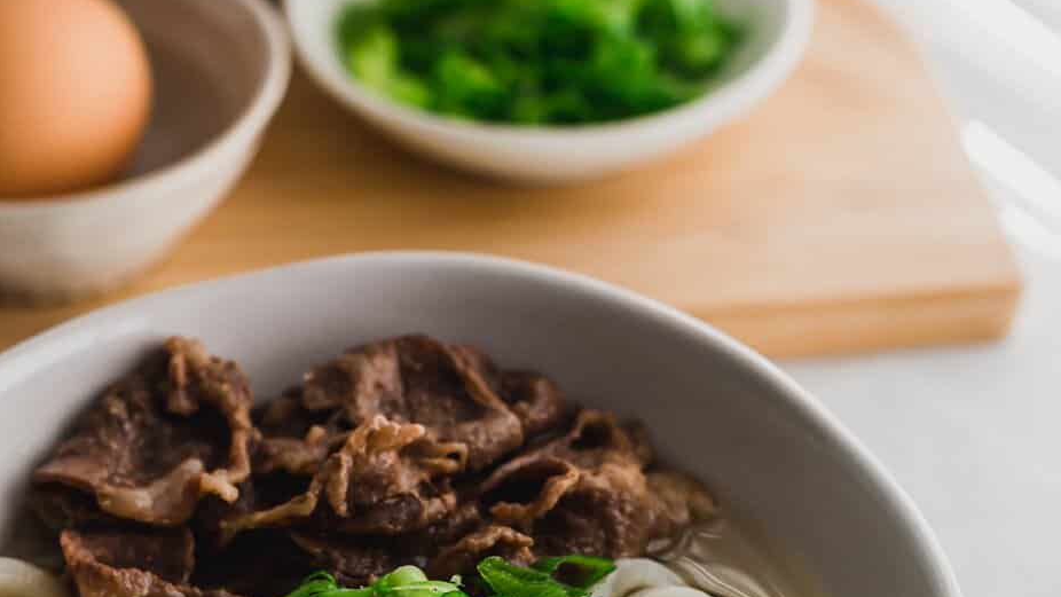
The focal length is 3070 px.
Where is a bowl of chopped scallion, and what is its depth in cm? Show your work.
Position in the image: (544, 14)
Edge pixels: (284, 1), (808, 30)
Span in the image = sqrt((808 - 284)**2 + (30 - 1)**2) = 525 px
Actual span ~ 11.4 cm
Depth = focal length * actual span / span in the image = 3070 * 11.4 / 525 = 66.7 cm
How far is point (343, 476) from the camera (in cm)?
49.7
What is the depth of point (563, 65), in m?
0.66
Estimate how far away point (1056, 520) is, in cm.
60.0
